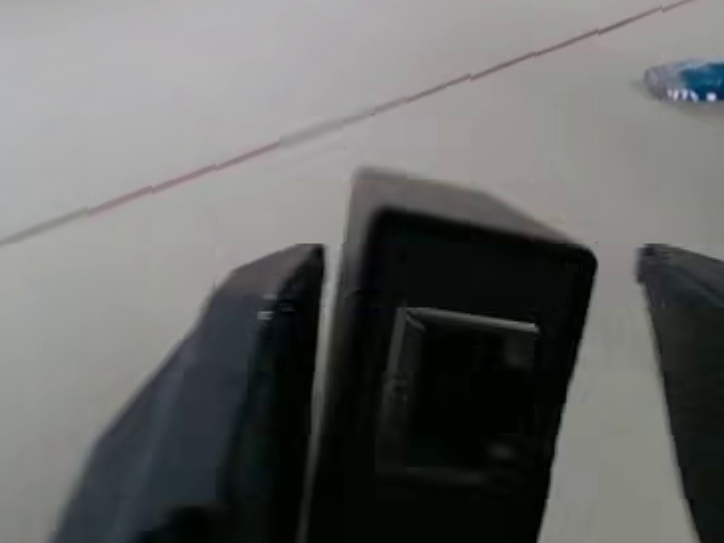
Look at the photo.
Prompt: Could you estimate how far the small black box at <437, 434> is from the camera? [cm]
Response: 7.7

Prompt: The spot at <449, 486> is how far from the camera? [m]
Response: 0.077

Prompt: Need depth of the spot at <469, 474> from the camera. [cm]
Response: 7.8

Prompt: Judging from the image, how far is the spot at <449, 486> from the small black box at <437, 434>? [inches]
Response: 0.2

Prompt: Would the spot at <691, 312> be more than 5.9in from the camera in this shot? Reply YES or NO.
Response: NO

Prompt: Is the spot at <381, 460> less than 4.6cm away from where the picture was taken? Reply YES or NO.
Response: NO

